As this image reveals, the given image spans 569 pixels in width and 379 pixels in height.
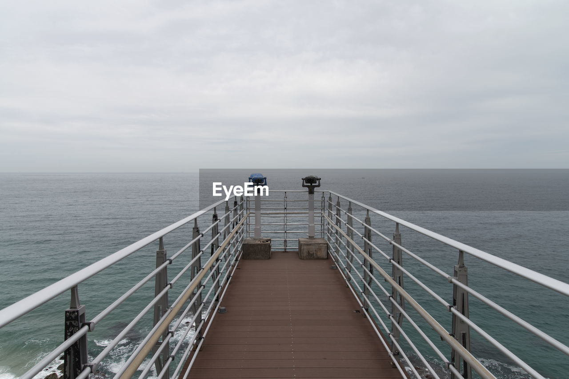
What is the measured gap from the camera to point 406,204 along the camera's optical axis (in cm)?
5606

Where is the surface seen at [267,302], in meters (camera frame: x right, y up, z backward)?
(-0.24, -1.59, -4.44)

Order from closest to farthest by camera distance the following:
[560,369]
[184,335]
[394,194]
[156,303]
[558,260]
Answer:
1. [156,303]
2. [184,335]
3. [560,369]
4. [558,260]
5. [394,194]

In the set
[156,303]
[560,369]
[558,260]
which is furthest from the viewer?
[558,260]

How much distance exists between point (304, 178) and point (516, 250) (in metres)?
29.8

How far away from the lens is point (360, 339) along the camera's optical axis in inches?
137

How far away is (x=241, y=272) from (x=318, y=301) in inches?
70.1

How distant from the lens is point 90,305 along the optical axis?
15.8m

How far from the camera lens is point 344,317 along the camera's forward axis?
13.1 ft

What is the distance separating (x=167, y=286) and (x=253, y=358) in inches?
56.8

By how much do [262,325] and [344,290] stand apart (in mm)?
1598

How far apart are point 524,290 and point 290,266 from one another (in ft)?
67.5

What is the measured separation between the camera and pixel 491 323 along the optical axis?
50.5 ft

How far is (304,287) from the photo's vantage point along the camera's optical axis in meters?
5.00

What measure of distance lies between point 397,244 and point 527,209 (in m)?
67.8

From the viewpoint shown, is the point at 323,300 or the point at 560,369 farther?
the point at 560,369

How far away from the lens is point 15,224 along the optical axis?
39844 mm

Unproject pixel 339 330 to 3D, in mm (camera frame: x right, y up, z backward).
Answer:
(632, -1630, -3645)

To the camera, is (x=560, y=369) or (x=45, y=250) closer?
(x=560, y=369)

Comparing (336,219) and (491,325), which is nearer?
(336,219)

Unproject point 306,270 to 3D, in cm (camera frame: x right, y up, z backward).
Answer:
(41, -151, -589)

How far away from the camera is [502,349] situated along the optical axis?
1.55m

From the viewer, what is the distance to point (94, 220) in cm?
4094
